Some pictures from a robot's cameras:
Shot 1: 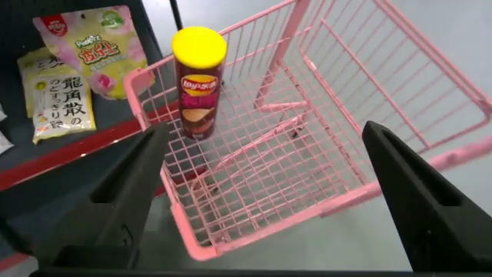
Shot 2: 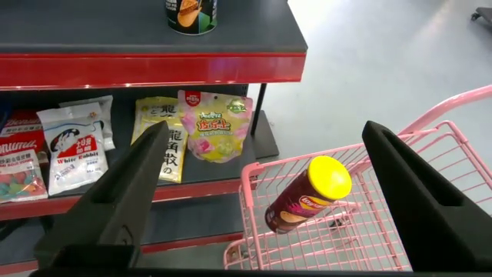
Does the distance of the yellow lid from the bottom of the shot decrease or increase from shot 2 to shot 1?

increase

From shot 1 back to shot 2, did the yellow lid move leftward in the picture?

no

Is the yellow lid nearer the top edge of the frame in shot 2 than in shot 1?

no

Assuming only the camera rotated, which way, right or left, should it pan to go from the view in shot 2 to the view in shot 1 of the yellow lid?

right

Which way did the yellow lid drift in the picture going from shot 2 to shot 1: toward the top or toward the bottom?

toward the top

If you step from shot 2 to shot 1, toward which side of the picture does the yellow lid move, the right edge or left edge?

left edge

